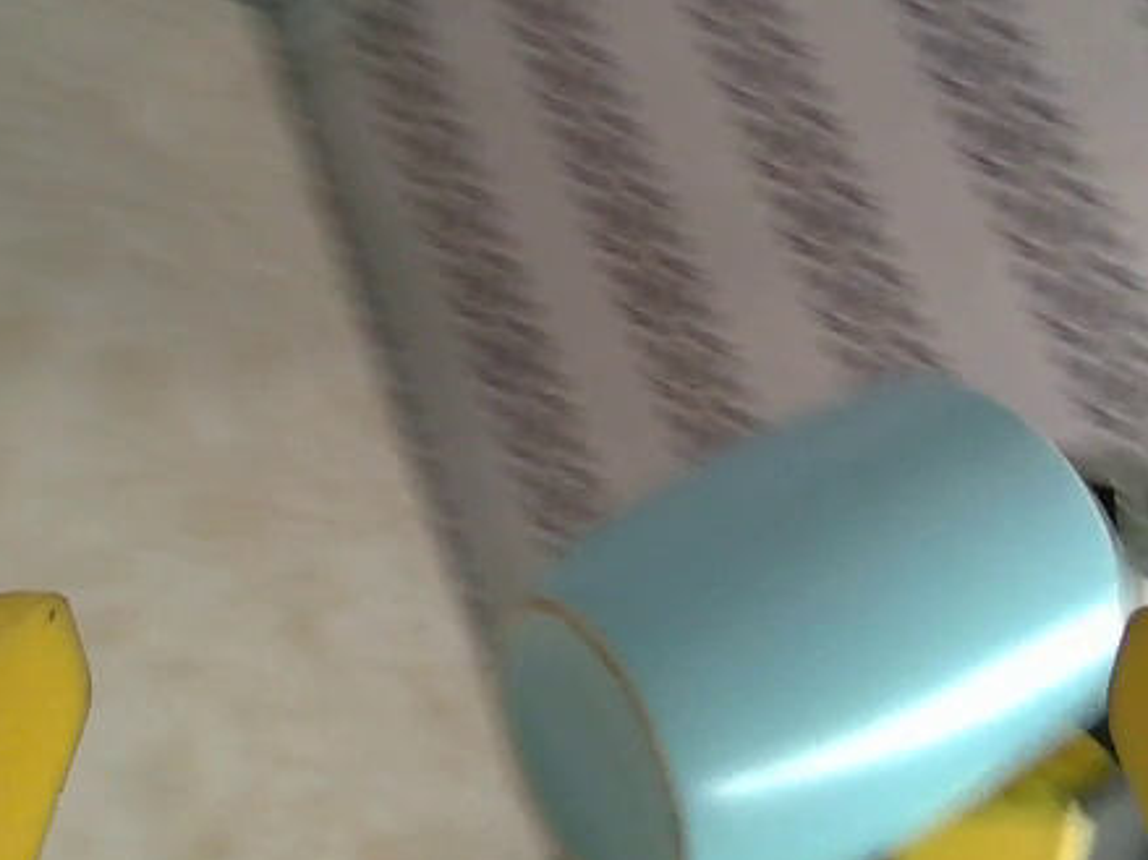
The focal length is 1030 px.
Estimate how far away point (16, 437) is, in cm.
47.8
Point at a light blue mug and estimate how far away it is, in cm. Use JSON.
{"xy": [835, 633], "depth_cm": 17.0}
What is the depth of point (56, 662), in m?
0.09
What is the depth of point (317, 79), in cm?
88.3
